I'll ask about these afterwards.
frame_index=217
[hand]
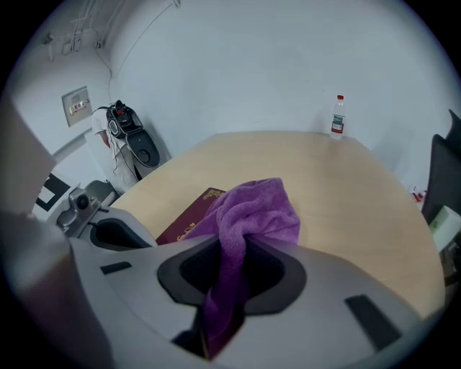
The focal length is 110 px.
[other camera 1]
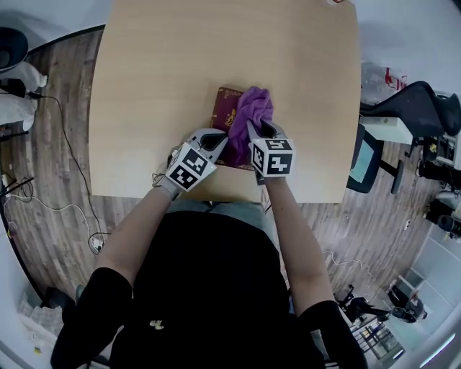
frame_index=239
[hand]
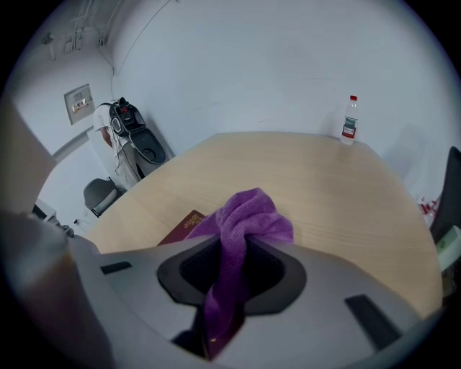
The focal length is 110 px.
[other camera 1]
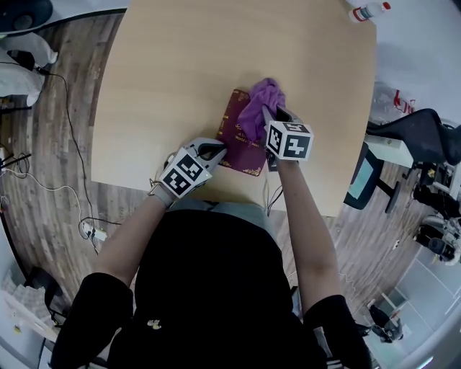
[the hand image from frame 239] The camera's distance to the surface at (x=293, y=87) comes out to 17.4 inches.
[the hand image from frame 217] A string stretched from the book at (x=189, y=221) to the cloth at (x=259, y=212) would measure 4.3 inches.
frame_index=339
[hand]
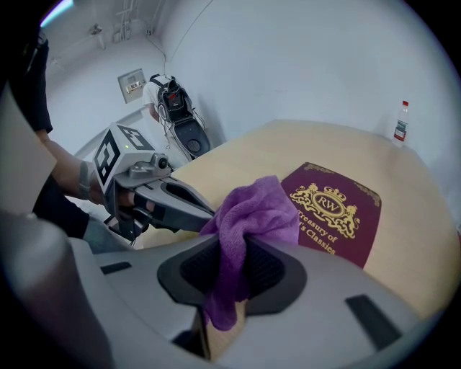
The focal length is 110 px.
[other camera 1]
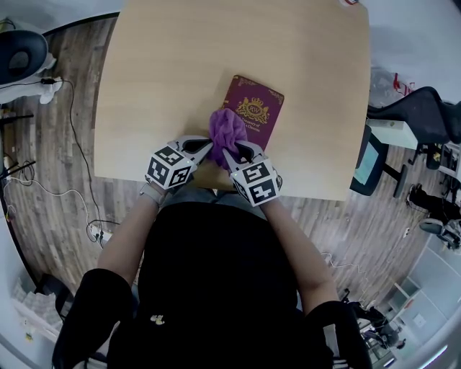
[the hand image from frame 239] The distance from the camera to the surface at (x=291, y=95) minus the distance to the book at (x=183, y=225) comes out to 12.5 inches.
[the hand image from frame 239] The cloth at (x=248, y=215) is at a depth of 4.3 inches.
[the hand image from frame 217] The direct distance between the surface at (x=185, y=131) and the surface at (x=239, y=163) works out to 36.6 inches.
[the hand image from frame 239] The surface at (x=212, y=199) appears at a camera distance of 10.1 inches.
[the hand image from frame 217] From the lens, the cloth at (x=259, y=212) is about 4.4 inches away.
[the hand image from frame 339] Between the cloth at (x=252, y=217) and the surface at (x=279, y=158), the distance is 11.0 inches.
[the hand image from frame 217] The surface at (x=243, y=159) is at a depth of 15.6 inches.
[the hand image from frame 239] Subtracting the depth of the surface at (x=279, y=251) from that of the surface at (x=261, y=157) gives 12.6 inches.
